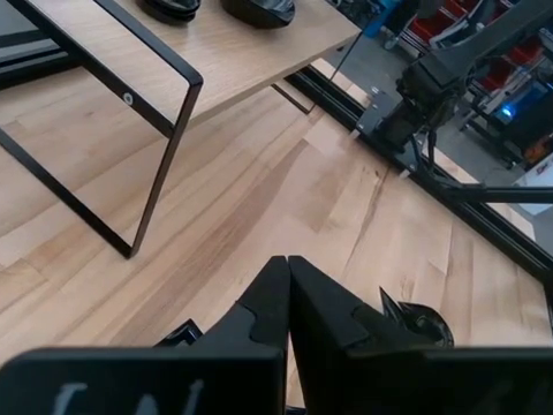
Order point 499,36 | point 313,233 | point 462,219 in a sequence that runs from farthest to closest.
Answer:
point 462,219
point 499,36
point 313,233

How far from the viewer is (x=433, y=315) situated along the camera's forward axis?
442mm

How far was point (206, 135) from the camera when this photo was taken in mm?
456

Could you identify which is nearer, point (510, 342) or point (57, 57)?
point (57, 57)

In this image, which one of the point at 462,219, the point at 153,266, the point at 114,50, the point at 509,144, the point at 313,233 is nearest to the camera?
the point at 114,50

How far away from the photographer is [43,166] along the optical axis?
0.320 meters

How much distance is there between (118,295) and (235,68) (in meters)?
0.200

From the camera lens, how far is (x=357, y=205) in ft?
1.725

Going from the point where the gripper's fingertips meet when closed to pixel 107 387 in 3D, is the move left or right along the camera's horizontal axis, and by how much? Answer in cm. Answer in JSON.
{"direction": "left", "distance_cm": 2.0}

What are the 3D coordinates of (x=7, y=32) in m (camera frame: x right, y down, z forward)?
(-0.277, -0.180, 0.366)

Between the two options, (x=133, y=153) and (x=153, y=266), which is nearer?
(x=153, y=266)

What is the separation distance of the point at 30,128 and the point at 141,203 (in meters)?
0.125

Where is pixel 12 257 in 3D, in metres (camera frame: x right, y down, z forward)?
(-0.196, 0.037, 0.263)

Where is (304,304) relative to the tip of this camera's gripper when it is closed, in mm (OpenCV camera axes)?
(2, 1, -30)

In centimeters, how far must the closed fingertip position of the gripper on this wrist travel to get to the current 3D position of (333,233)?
36.0

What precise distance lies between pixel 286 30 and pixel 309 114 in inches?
9.36

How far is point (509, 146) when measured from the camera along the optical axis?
3.635 meters

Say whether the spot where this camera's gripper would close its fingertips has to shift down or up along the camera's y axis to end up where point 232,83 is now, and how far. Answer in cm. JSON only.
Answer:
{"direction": "up", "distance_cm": 11.1}

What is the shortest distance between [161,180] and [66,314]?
0.398 feet

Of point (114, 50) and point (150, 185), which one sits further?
point (150, 185)

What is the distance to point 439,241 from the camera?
57.6 centimetres

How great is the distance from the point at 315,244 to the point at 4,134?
1.079 feet

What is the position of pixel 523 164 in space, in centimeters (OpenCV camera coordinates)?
(230.5, -40.3, 360.5)

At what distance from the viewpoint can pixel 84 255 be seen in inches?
11.50

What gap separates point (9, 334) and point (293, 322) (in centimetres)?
24.0

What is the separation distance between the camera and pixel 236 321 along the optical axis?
0.221ft

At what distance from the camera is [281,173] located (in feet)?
1.591
